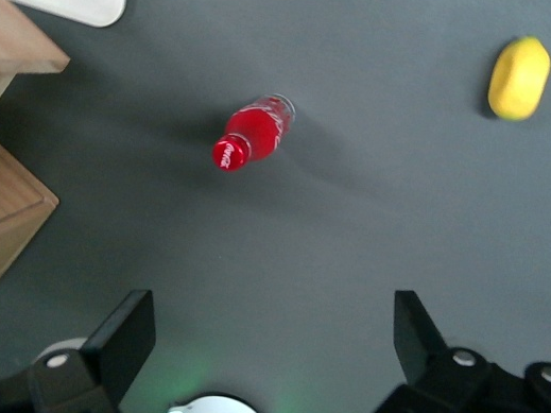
Q: Suppose the image is mirrored so that its left and right trade places. Is the lemon then on the left or right side?
A: Left.
Q: If the image is cropped to the columns between its left edge and the small red bottle near (255, 131)'s center, is the lemon's center inside the crop?
A: No.
Q: Taking image rows numbered from the bottom, is the row of the lemon minus the row of the small red bottle near (255, 131) negative or positive?
A: Positive.
